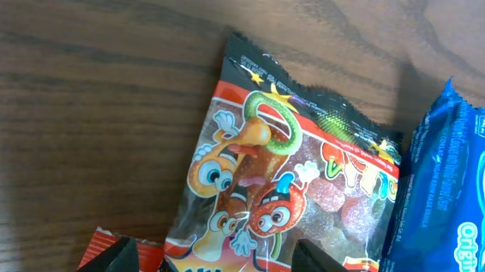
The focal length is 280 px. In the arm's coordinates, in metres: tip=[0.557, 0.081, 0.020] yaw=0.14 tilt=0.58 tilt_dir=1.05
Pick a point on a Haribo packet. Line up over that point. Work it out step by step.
Haribo packet: pixel (291, 179)
Going straight down, the gripper lands at: (207, 249)
Gap right in the image ≈ 0.039 m
Gap up in the image ≈ 0.023 m
Image right, in the arm's axes = (cos(yaw), sin(yaw)) = (cos(0.14), sin(0.14)) = (0.990, 0.140)
Image up, in the arm's axes = (-sin(yaw), cos(yaw)) = (-0.140, 0.990)
Move = gap right * image right + gap up * image up = 0.039 * (0.990, 0.140) + 0.023 * (-0.140, 0.990) = (0.035, 0.028) m
New position = tip + move = (0.557, 0.081) + (0.035, 0.028) = (0.592, 0.109) m
Length of the move = sqrt(0.035^2 + 0.028^2) = 0.045 m
Lined up already (within 0.02 m)? 0.045 >= 0.02, so no
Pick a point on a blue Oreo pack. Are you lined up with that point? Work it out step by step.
Blue Oreo pack: pixel (432, 262)
Going straight down, the gripper lands at: (207, 249)
Gap right in the image ≈ 0.110 m
Gap up in the image ≈ -0.016 m
Image right, in the arm's axes = (cos(yaw), sin(yaw)) = (cos(0.14), sin(0.14)) = (0.990, 0.140)
Image up, in the arm's axes = (-sin(yaw), cos(yaw)) = (-0.140, 0.990)
Move = gap right * image right + gap up * image up = 0.110 * (0.990, 0.140) + (-0.016) * (-0.140, 0.990) = (0.111, 0.000) m
New position = tip + move = (0.557, 0.081) + (0.111, 0.000) = (0.668, 0.081) m
Length of the move = sqrt(0.111^2 + 0.000^2) = 0.111 m
Lined up (within 0.02 m)? 0.111 >= 0.02, so no
